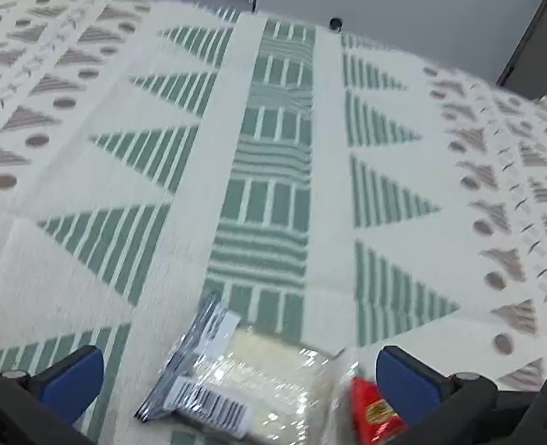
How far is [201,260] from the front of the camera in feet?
0.730

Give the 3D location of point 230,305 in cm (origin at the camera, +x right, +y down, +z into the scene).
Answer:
(-2.1, 4.0, 20.9)

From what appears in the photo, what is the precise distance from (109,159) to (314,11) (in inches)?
50.11

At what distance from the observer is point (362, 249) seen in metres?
0.252

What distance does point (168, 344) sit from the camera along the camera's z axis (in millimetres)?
187

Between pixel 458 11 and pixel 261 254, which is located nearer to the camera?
pixel 261 254

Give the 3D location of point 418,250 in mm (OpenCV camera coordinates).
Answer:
(91, 17, 262)

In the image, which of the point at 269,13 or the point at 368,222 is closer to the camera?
the point at 368,222

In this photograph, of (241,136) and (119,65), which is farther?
(119,65)

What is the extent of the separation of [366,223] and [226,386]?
14.6 centimetres

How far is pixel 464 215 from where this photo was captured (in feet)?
0.970

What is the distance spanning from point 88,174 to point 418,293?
20.7 cm

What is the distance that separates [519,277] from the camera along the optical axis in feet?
0.886

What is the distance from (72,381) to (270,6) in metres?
1.442

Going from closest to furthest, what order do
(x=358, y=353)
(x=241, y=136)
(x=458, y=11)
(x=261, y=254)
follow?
(x=358, y=353), (x=261, y=254), (x=241, y=136), (x=458, y=11)

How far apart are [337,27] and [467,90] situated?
3.329 feet

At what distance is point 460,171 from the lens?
32.8 cm

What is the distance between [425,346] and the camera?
0.720 ft

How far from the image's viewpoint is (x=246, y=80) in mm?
344

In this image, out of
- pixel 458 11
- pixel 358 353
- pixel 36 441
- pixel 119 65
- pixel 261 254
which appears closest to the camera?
pixel 36 441

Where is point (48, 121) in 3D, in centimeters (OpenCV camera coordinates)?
(-15.5, -7.2, 26.7)

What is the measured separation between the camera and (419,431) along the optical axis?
72 millimetres

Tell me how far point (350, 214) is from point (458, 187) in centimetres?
10.7
